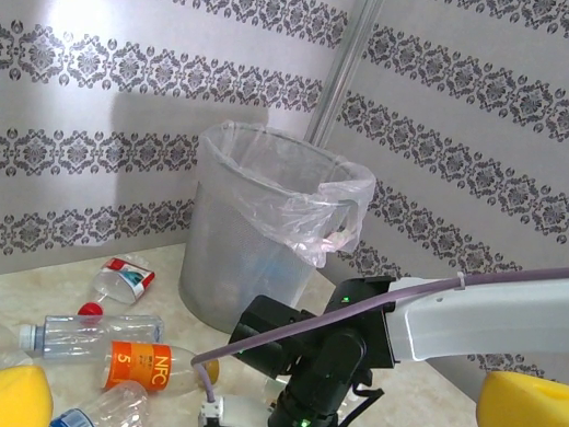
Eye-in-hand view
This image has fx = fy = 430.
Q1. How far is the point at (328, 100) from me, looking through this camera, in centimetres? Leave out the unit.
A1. 93.4

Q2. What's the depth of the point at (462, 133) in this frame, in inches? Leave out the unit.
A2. 30.8

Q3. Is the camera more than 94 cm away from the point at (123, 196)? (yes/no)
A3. no

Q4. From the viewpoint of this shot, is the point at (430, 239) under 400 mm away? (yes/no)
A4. no

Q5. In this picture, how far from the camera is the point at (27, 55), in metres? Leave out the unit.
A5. 0.520

